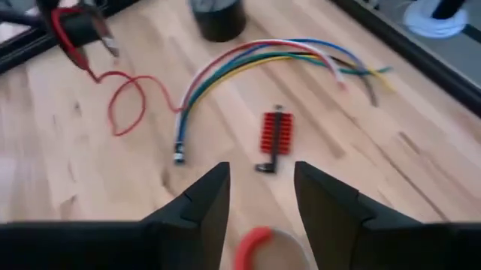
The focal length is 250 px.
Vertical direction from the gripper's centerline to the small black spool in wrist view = up
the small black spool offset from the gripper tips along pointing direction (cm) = 37.7
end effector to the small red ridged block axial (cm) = 27.6
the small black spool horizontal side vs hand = left
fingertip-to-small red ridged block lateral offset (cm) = right by 3.6
